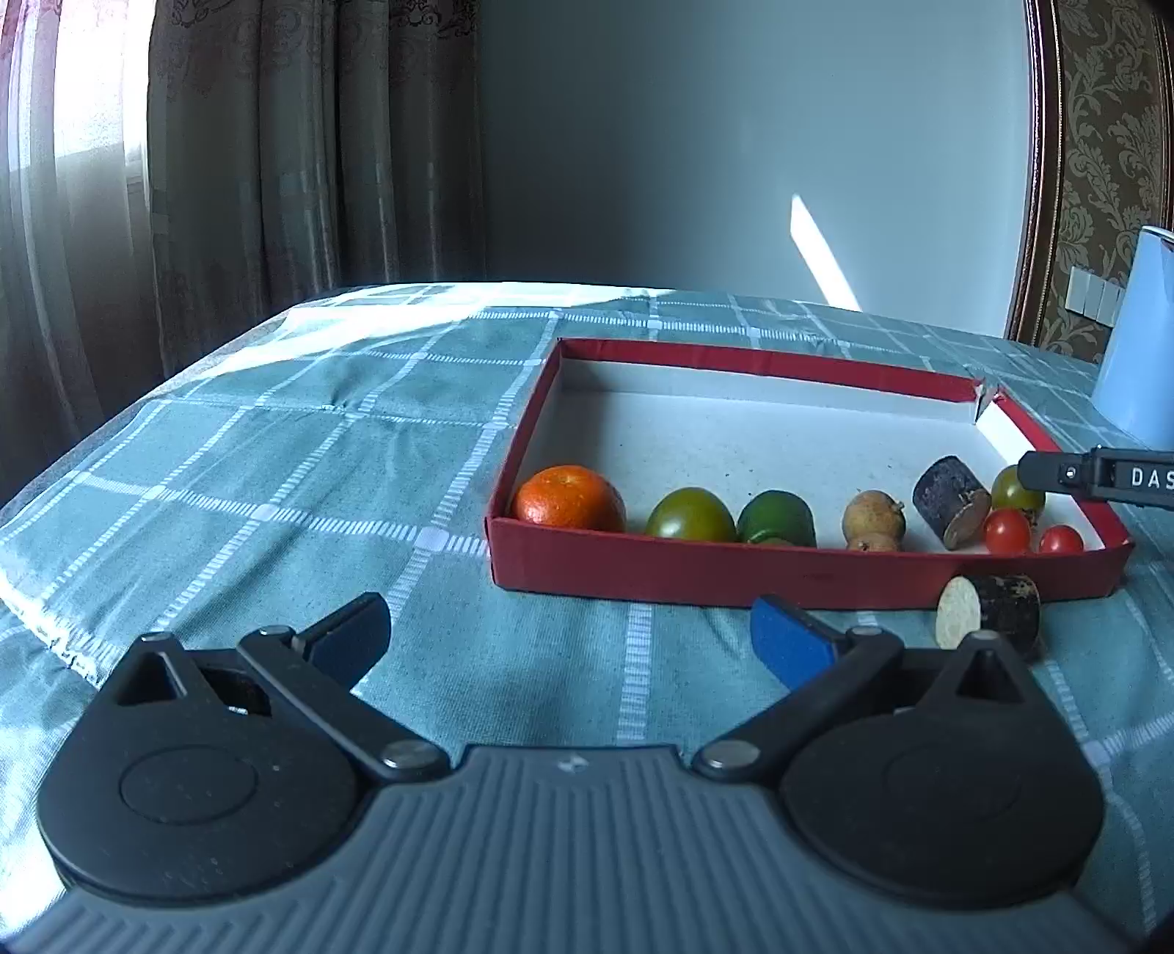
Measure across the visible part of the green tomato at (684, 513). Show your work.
True size ~ 3.0 cm
Edges: (652, 510), (732, 518)
Size in the image = sqrt((732 - 652)**2 + (518 - 510)**2) = 80 px
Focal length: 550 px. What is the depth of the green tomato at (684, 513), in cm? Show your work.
Depth = focal length * true size / size in the image = 550 * 3.0 / 80 = 20.6 cm
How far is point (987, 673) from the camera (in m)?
0.073
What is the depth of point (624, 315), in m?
0.489
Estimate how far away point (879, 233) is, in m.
0.912
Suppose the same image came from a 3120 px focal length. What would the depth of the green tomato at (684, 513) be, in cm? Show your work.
Depth = focal length * true size / size in the image = 3120 * 3.0 / 80 = 117.0 cm
